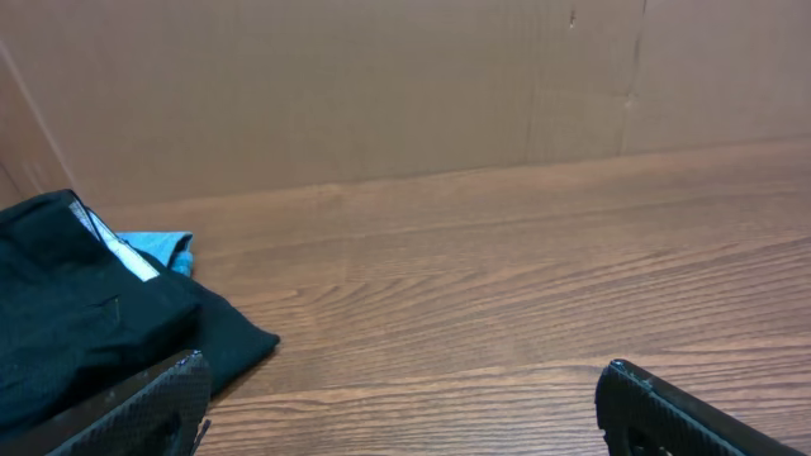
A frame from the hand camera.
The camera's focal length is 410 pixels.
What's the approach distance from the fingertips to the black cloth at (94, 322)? 144 millimetres or so.
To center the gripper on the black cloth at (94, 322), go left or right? The answer is left.
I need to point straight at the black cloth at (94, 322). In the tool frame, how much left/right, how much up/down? You'd move 207 millimetres to the left and 102 millimetres down.
